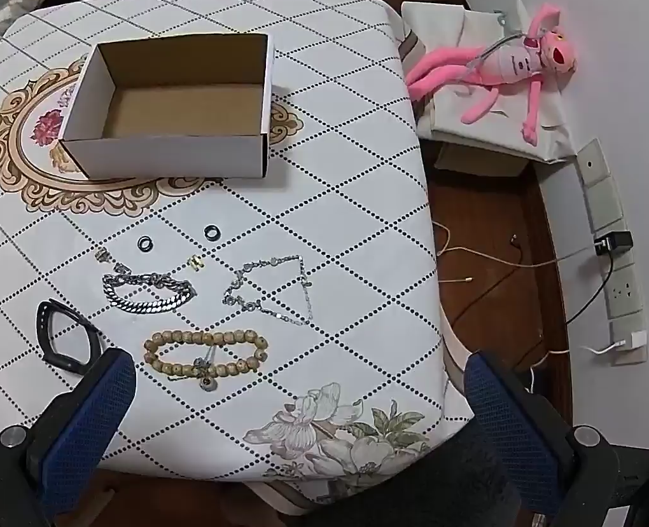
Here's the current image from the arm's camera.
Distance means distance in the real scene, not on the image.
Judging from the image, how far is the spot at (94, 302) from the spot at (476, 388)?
308 millimeters
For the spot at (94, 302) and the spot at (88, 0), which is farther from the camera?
the spot at (88, 0)
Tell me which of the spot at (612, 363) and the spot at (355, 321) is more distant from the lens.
the spot at (612, 363)
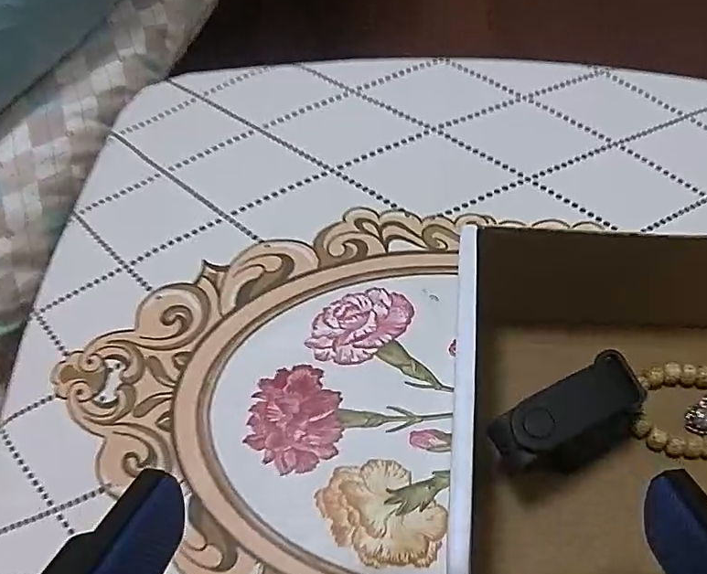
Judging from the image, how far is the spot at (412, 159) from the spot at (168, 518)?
244 millimeters
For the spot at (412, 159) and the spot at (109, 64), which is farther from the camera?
the spot at (109, 64)
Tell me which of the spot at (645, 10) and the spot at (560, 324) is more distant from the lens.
the spot at (645, 10)
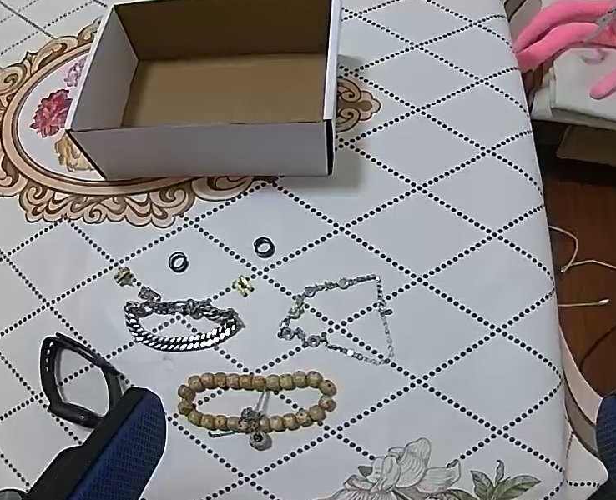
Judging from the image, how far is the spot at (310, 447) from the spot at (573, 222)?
685 millimeters
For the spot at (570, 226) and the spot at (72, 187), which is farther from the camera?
the spot at (570, 226)
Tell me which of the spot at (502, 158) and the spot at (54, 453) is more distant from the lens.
the spot at (502, 158)
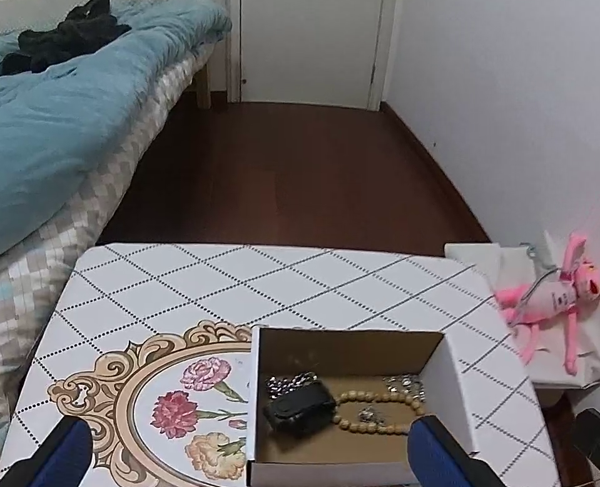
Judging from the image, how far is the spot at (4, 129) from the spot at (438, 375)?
625 millimeters
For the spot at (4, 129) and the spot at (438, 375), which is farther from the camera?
the spot at (4, 129)
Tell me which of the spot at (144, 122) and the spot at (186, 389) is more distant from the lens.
the spot at (144, 122)
